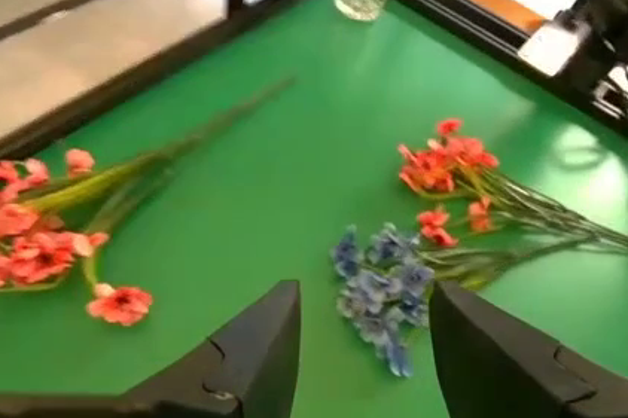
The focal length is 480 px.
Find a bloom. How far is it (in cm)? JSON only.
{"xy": [119, 305], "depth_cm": 34.8}
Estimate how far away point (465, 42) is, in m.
0.669
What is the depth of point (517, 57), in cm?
64.9
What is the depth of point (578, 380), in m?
0.061
